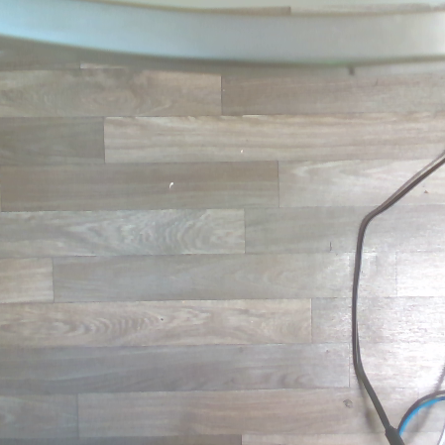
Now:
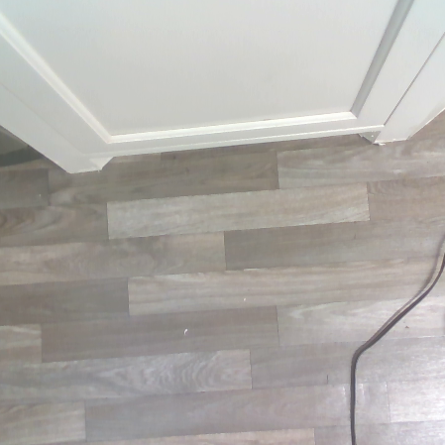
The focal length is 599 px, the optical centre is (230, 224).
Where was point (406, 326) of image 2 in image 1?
[425, 191]
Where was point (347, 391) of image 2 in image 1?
[351, 261]
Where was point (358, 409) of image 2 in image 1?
[362, 280]
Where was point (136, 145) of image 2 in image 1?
out of view
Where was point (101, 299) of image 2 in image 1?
[72, 142]
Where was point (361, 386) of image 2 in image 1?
[367, 255]
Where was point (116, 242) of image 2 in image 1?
[90, 72]
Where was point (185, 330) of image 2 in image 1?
[171, 183]
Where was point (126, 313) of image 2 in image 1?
[101, 160]
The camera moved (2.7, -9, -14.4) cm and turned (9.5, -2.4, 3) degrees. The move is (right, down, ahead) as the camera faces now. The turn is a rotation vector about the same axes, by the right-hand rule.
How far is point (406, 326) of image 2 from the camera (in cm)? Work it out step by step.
Match in image 1: (425, 191)
Lens distortion: small
Corrected for the turn = (425, 191) rotated by (-9.5, 2.4, -3) degrees = (454, 280)
Parallax in x = 454 - 406 = 48 px
Pixels from centre = 454 - 230 = 224 px
Depth = (focal length * move right - pixels from centre * move ahead) / parallax = (599 * 2.7 - 224 * (-14.4)) / 48 = (1617.3 - (-3225.6)) / 48 = 4842.9 / 48 = 100.9 cm
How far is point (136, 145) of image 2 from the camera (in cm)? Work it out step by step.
Match in image 1: out of view, so can't triangulate
Depth: about 92.0 cm
